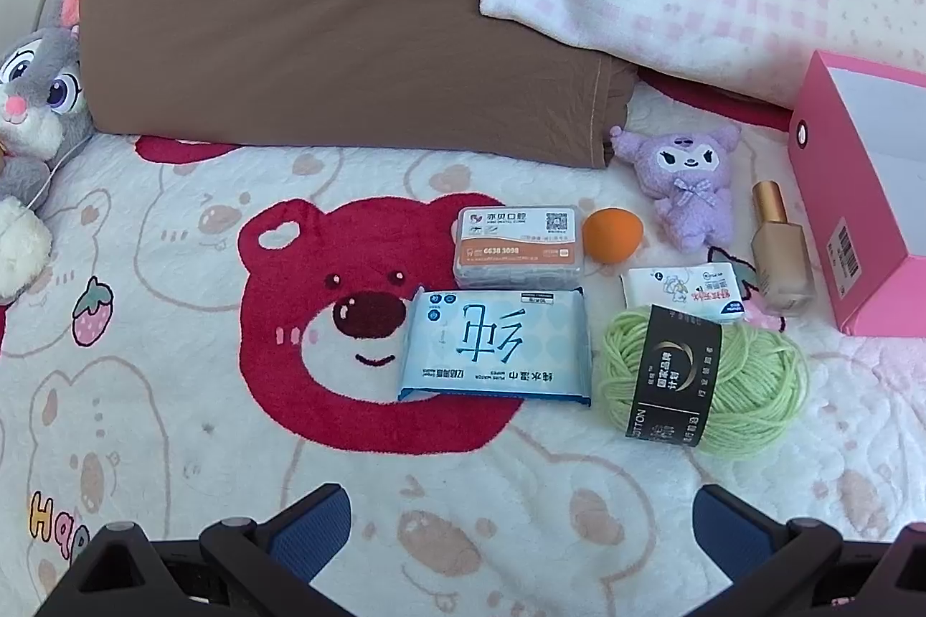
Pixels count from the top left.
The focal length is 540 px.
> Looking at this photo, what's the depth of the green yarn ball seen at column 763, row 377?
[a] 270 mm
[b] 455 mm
a
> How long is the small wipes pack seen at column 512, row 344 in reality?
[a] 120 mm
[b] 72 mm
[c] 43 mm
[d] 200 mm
a
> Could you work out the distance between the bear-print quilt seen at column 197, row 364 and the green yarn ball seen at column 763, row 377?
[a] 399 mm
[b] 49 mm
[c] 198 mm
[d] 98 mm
a
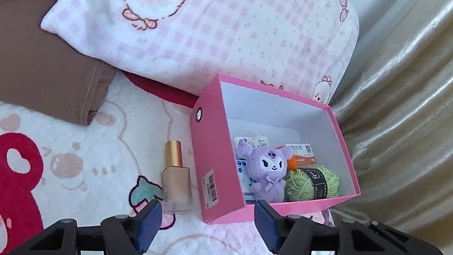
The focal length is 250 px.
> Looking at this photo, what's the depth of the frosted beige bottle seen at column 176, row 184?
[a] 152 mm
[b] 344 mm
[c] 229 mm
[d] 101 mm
b
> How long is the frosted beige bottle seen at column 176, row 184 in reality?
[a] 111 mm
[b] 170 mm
a
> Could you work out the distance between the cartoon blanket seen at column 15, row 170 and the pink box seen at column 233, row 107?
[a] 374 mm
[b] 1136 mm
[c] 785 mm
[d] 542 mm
a
